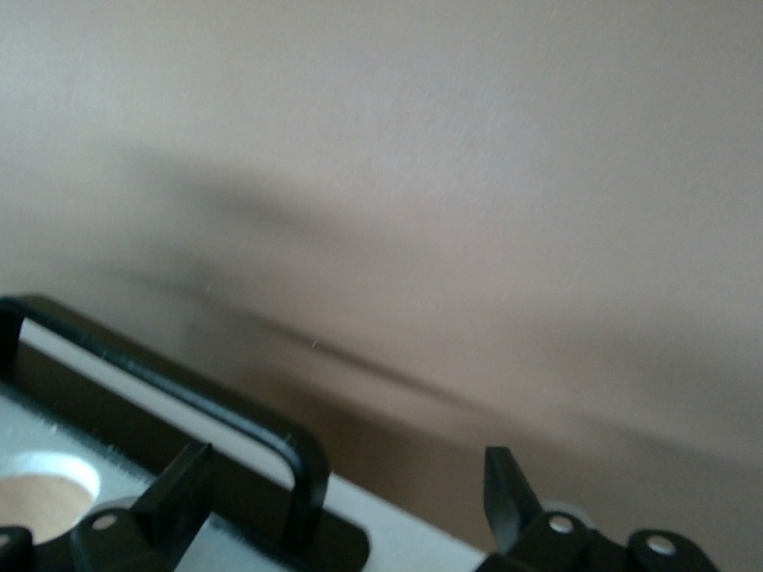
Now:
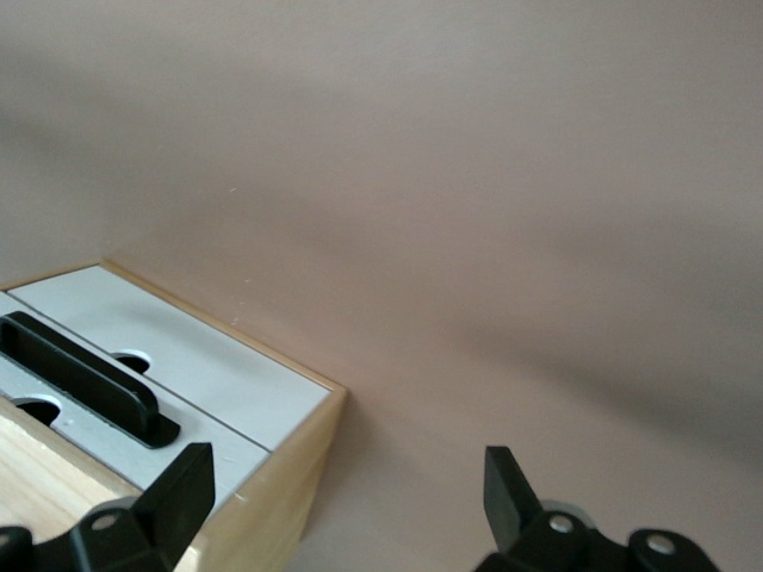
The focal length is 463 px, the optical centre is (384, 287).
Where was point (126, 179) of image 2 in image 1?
[161, 327]
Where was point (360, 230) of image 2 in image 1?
[528, 399]
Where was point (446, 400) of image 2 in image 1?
out of view
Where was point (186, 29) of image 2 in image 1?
[263, 133]
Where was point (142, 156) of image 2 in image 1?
[186, 297]
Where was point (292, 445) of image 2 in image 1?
out of view
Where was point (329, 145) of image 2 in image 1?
[478, 277]
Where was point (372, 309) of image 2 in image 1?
hidden
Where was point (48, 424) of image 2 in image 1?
out of view
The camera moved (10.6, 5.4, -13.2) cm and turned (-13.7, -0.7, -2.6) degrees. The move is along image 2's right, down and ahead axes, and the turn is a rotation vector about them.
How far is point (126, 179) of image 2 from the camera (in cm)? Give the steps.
Match in image 1: (161, 327)
Lens distortion: small
Without the rotation = (161, 327) rotated by (13.7, 0.7, 2.6) degrees = (167, 206)
Parallax in x = 167 − 126 = 41 px
Pixels from centre = 167 − 384 = -217 px
Depth = (focal length × move right − pixels from centre × move ahead) ÷ parallax = (463 × 10.6 − (-217) × (-13.2)) ÷ 41 = (4907.8 − 2864.4) ÷ 41 = 2043.4 ÷ 41 = 49.8 cm
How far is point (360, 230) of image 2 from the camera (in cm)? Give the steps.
Match in image 1: (528, 399)
Lens distortion: small
Without the rotation = (528, 399) rotated by (13.7, 0.7, 2.6) degrees = (527, 293)
Parallax in x = 527 − 360 = 167 px
Pixels from centre = 527 − 384 = 143 px
Depth = (focal length × move right − pixels from centre × move ahead) ÷ parallax = (463 × 10.6 − 143 × (-13.2)) ÷ 167 = (4907.8 − (-1887.6)) ÷ 167 = 6795.4 ÷ 167 = 40.7 cm
